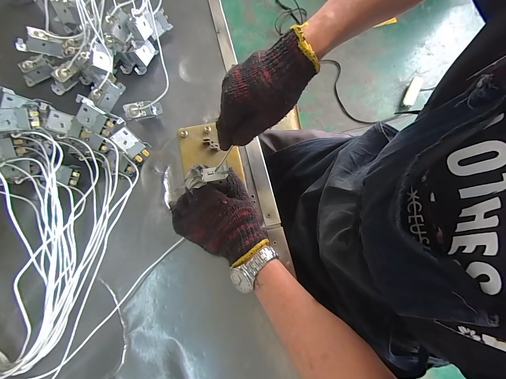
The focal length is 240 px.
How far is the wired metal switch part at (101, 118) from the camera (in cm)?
36.2
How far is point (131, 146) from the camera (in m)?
0.375
